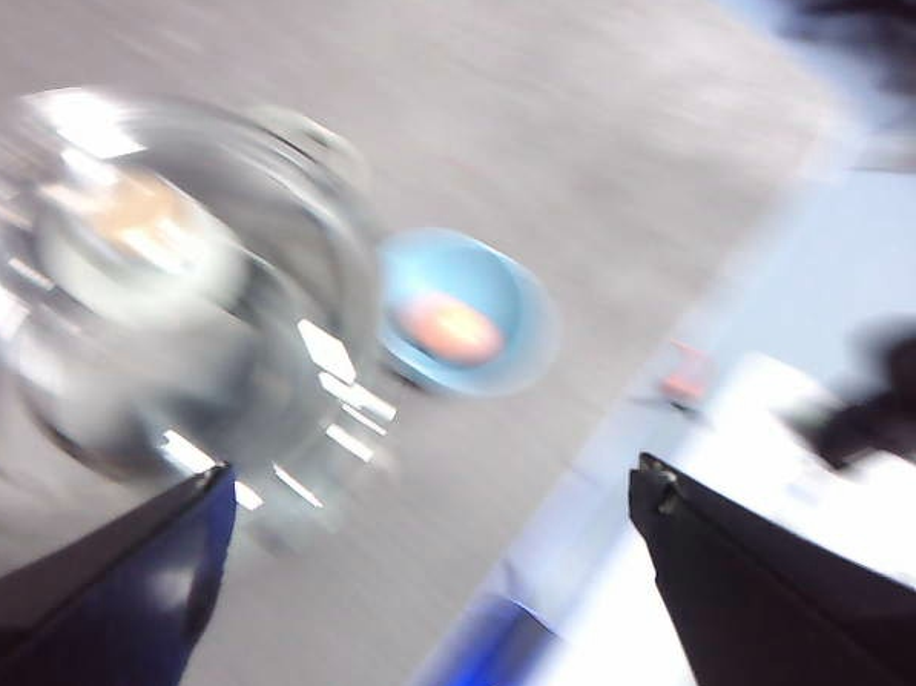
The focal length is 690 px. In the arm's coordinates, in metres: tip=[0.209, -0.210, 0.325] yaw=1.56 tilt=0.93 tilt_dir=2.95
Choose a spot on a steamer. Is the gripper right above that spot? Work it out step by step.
Steamer: pixel (166, 292)
Where the gripper would land: (303, 671)
Offset right in the image ~ -0.084 m
Offset up in the image ~ 0.127 m
Image right, in the arm's axes = (cos(yaw), sin(yaw)) = (cos(1.56), sin(1.56)) = (0.011, 1.000)
Image up, in the arm's axes = (-sin(yaw), cos(yaw)) = (-1.000, 0.011)
Move = offset right * image right + offset up * image up = -0.084 * (0.011, 1.000) + 0.127 * (-1.000, 0.011) = (-0.128, -0.083) m
Goal = tip + move = (0.209, -0.210) + (-0.128, -0.083) = (0.081, -0.293) m
Distance to move = sqrt((-0.128)**2 + (-0.083)**2) = 0.153 m
Lined up (within 0.02 m)? 0.153 >= 0.02, so no
